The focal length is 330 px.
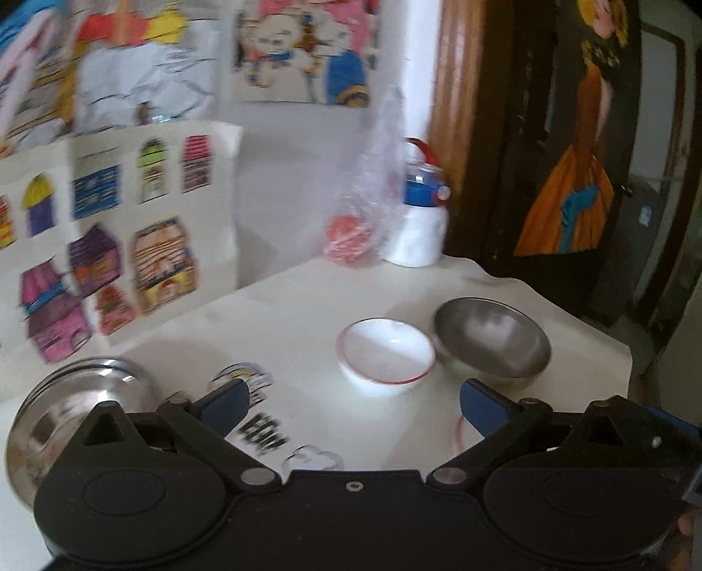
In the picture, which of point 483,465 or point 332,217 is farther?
point 332,217

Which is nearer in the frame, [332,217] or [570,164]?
[332,217]

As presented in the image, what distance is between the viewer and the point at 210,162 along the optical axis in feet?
1.075

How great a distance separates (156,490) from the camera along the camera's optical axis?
48 millimetres

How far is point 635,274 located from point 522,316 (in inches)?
71.38

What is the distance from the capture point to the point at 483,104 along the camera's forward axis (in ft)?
1.582

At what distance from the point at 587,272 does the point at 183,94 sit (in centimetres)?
146.3

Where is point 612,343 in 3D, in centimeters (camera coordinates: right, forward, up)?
(39.7, 38.6, -6.2)

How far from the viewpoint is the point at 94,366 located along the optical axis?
23.7 centimetres

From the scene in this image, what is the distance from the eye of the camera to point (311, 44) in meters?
0.341

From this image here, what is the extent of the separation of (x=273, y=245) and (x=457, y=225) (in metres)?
0.346

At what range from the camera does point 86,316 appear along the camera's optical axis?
0.887 ft

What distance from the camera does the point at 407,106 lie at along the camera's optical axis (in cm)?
52.7

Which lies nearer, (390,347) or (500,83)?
(390,347)

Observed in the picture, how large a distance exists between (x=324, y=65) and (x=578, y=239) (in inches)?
41.25

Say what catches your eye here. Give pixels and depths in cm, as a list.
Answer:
- table (584, 352): 36.8 cm
- larger steel bowl (492, 337): 34.1 cm

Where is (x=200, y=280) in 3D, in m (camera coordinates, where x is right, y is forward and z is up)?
(-0.192, 0.378, 0.029)

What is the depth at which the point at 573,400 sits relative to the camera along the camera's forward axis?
11.62 inches
